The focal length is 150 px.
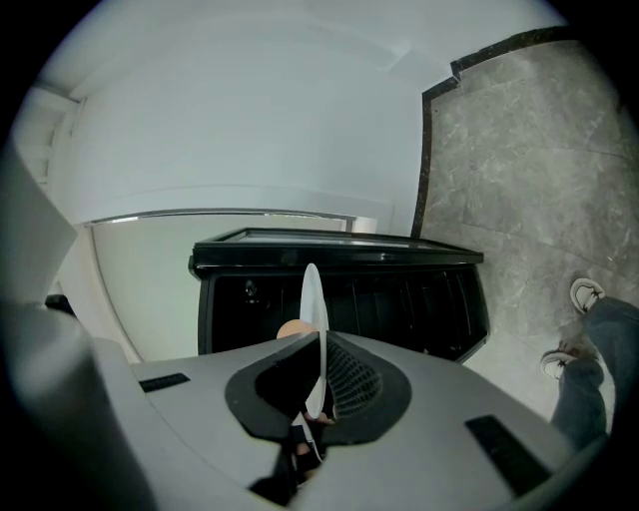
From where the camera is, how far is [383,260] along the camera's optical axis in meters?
0.391

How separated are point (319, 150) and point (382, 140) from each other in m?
0.406

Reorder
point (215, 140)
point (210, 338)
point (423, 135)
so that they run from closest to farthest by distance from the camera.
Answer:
point (210, 338) → point (215, 140) → point (423, 135)

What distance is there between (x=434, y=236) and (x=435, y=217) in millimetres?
130

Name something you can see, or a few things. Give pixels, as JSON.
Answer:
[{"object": "plate", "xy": [314, 299]}]

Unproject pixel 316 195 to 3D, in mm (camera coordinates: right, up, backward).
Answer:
(-29, 333, -779)

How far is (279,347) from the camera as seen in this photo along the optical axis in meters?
0.073

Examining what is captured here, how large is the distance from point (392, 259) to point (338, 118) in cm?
83.2

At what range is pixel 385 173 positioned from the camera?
2.648 ft

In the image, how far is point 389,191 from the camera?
84.7 centimetres

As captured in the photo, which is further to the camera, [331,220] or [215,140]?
[331,220]

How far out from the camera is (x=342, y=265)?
14.19 inches

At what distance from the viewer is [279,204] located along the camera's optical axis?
75.6 cm

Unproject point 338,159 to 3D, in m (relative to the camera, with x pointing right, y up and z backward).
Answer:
(0.097, 0.534, -0.737)

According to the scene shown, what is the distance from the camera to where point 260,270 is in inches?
12.46

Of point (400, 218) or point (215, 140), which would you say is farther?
point (400, 218)

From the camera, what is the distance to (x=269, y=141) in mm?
637

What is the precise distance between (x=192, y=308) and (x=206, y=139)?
1153 millimetres
